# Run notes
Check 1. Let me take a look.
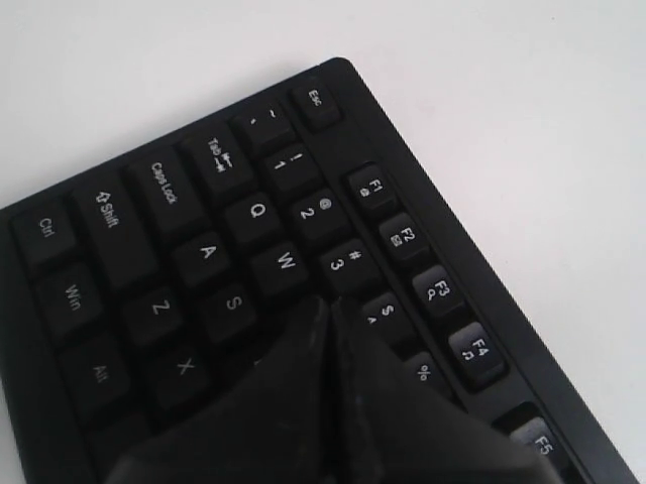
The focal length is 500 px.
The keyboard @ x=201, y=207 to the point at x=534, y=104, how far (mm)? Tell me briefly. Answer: Estimated: 135 millimeters.
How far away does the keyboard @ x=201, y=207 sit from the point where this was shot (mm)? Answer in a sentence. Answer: I'd estimate 156 millimeters.
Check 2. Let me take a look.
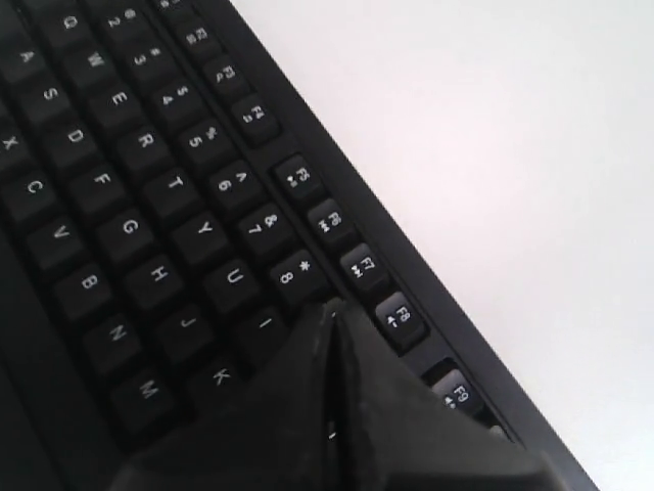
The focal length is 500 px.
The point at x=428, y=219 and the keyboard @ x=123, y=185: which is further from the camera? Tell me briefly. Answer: Farther: the point at x=428, y=219
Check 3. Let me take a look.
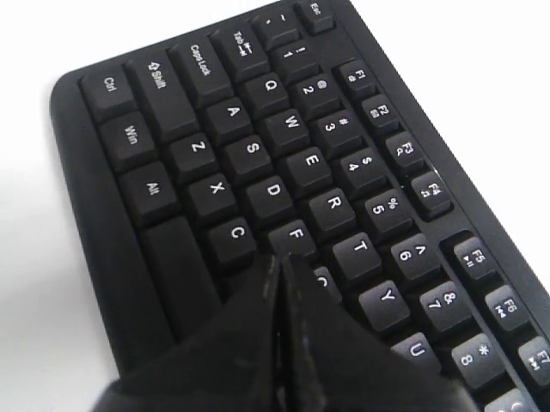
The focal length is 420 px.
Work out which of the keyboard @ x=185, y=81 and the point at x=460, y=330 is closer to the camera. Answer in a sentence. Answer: The closer one is the point at x=460, y=330.
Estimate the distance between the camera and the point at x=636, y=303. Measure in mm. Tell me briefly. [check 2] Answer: Approximately 189 millimeters.
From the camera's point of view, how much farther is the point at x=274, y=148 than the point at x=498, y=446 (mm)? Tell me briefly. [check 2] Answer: Approximately 117 millimeters.
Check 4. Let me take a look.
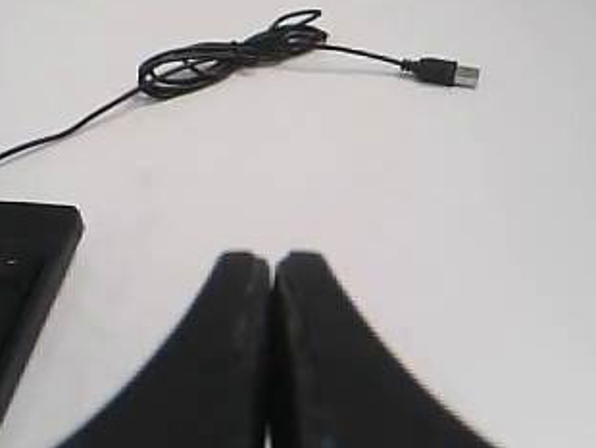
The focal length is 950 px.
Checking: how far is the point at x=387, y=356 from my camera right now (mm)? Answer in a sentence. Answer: I'd say 90 millimeters.
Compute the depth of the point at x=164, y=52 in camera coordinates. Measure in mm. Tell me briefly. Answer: 460 millimeters.
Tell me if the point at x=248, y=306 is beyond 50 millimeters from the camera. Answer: Yes.
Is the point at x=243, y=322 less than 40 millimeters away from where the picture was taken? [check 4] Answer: No.
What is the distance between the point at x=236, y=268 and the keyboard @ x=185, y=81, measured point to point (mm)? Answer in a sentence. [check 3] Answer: It comes to 81 millimeters.
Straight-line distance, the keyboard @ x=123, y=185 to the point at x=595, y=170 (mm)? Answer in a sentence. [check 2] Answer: It's about 181 millimeters.
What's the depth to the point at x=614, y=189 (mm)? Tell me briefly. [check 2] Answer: 204 millimeters from the camera.
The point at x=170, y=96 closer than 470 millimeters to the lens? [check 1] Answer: Yes.
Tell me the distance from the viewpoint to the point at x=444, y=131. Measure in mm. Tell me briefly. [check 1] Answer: Around 192 millimeters.
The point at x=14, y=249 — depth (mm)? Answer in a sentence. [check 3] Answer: The depth is 163 millimeters.
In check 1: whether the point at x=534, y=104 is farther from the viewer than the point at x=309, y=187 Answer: Yes.
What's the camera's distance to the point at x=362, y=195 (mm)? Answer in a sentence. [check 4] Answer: The depth is 393 millimeters.
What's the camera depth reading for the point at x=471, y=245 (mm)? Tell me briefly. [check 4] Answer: Depth: 370 millimeters.
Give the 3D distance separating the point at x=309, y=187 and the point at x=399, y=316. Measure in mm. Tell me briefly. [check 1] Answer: Just about 49 millimeters.
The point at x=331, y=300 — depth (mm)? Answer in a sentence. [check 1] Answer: I'd say 146 millimeters.
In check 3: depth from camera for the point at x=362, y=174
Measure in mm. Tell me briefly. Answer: Looks like 163 millimeters.
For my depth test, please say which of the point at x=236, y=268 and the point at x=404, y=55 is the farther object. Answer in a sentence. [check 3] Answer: I think the point at x=404, y=55.
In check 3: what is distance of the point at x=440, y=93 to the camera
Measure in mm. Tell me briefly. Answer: Depth: 208 millimeters.
